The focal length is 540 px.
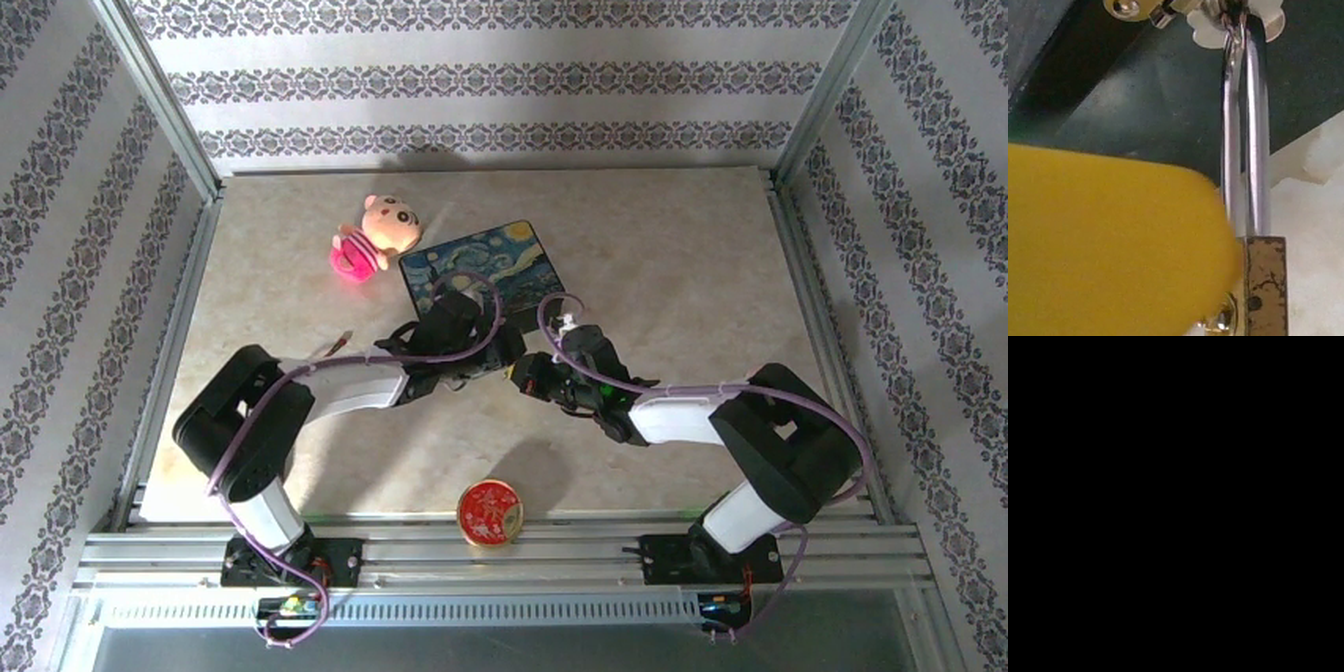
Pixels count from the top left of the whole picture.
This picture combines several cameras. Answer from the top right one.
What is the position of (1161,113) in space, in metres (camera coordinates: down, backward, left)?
(-0.014, -0.142, 0.003)

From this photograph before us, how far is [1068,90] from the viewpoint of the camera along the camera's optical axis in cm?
12.7

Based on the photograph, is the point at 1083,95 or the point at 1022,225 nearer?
the point at 1022,225

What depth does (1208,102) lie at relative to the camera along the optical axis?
0.14m

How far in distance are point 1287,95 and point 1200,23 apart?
4.6 centimetres

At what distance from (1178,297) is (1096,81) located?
7.7 cm

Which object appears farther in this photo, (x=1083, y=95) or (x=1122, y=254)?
(x=1083, y=95)

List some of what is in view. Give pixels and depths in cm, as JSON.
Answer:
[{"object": "silvery metal hasp", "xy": [1247, 4], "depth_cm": 10.7}]

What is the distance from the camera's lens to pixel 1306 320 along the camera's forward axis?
0.15 meters

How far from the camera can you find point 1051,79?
0.403 feet

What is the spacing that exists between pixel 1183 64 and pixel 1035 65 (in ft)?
0.10

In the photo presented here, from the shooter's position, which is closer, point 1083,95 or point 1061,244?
point 1061,244

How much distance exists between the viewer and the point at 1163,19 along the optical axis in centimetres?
10.7

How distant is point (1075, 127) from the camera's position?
0.14 meters

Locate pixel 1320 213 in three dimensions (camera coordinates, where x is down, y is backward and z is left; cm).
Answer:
(1.4, -15.9, -4.4)

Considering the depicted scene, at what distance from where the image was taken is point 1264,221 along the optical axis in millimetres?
95

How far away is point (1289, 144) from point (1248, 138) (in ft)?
0.26

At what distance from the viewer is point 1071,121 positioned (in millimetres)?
139
